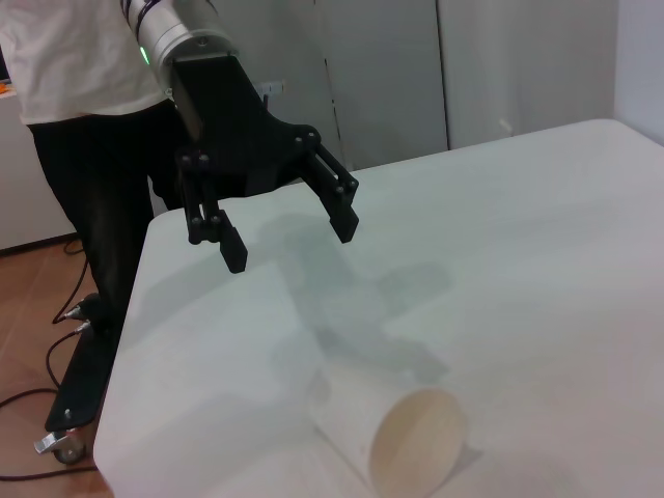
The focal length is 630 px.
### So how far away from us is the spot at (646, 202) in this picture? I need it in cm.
62.3 cm

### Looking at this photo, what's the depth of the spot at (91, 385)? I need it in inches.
59.8 in

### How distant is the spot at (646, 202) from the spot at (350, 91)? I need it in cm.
115.8 cm

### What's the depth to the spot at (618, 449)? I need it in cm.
38.8 cm

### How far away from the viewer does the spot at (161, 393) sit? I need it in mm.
484 mm

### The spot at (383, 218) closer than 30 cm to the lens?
nope

